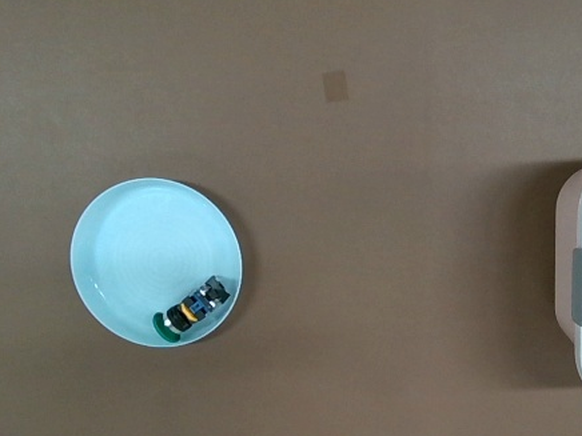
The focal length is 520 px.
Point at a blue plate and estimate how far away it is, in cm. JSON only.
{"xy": [152, 239], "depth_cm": 56.7}
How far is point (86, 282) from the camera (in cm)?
56.9
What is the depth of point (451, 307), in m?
0.58
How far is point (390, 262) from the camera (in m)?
0.57
